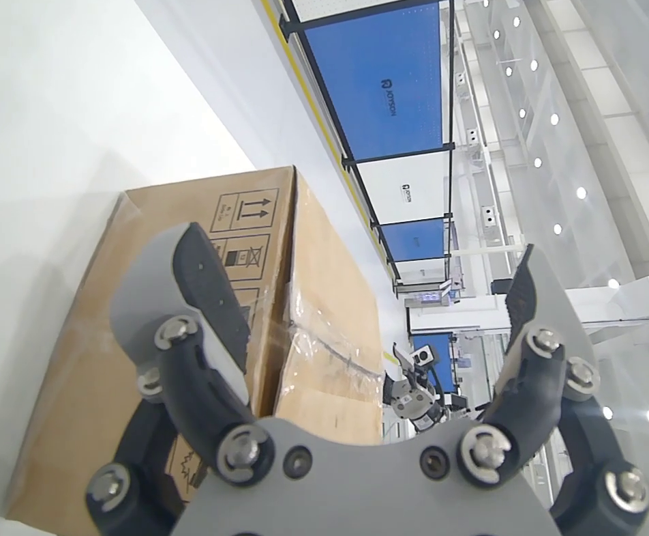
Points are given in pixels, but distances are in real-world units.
I'd like to know the distance between the spot at (374, 140) and the spot at (563, 153). Roughly is fine. Answer: approx. 6.6 m
I'd like to know the distance between the spot at (420, 136) and the spot at (559, 97). Roughly is fine. Answer: approx. 6.7 m
I'd like to know the distance between the spot at (418, 354) and the spot at (293, 145). Roughly is fine. Answer: approx. 1.8 m
